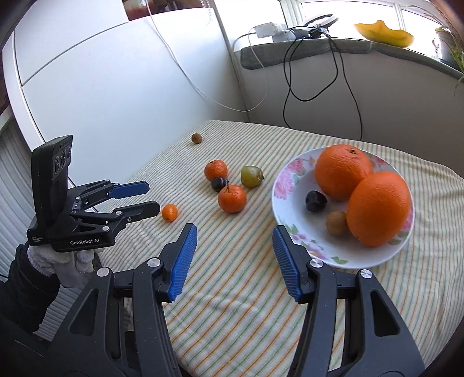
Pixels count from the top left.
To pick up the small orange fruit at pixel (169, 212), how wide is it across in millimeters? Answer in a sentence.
The breadth of the small orange fruit at pixel (169, 212) is about 28mm.
